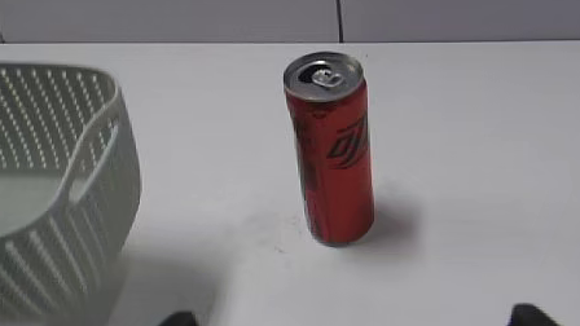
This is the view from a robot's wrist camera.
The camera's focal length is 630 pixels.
Range to the basket in centimetres?
Answer: approximately 46.3cm
open gripper how much for the can in centimetres?
Answer: approximately 5.0cm
Camera distance of the can in centimetres?
Answer: approximately 40.3cm
